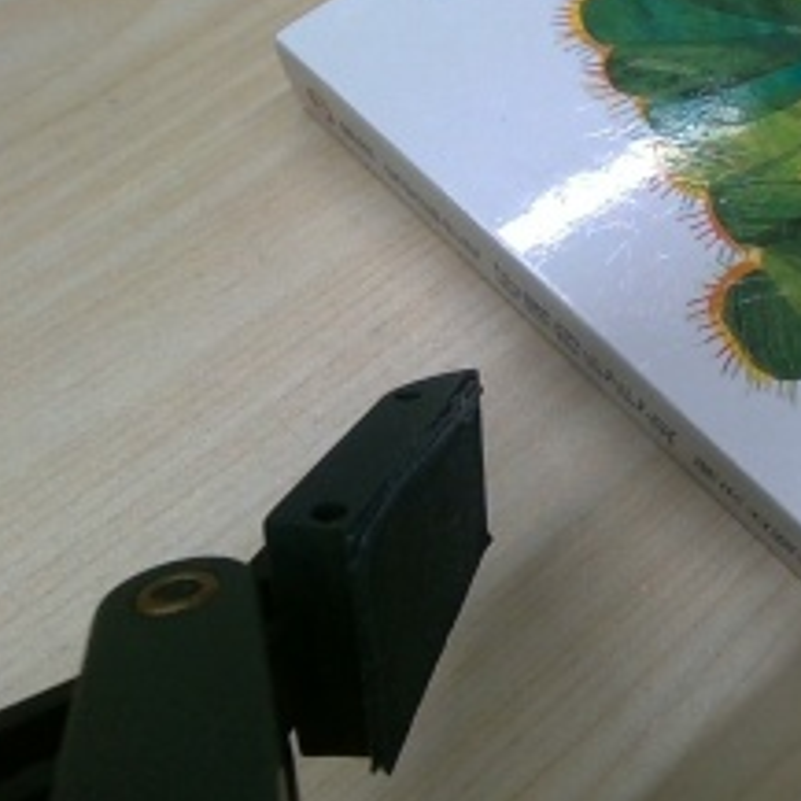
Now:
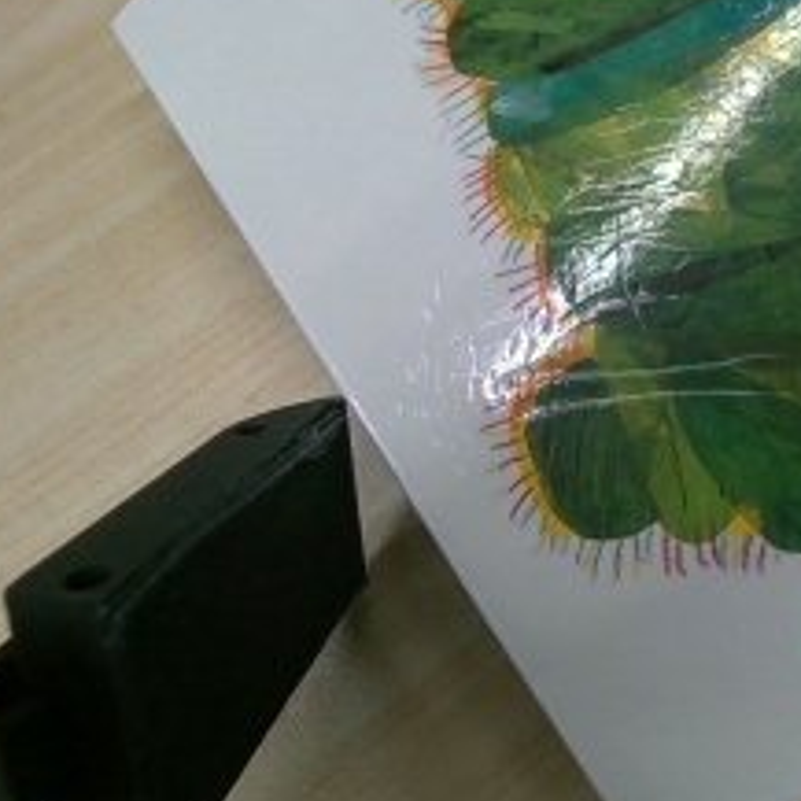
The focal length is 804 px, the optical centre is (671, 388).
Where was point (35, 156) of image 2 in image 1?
[152, 135]
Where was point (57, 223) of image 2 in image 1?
[181, 190]
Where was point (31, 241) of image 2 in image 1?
[159, 205]
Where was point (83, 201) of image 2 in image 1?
[202, 172]
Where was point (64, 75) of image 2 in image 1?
[170, 68]
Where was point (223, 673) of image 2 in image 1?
on the gripper
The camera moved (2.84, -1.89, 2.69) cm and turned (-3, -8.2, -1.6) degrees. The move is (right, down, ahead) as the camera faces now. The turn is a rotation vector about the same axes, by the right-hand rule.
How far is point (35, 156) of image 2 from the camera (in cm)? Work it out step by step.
In image 1: (152, 135)
Lens distortion: too large to triangulate
Depth by eye ≈ 12.2 cm
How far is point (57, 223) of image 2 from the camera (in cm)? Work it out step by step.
In image 1: (181, 190)
Lens distortion: too large to triangulate
Depth by eye ≈ 11.8 cm
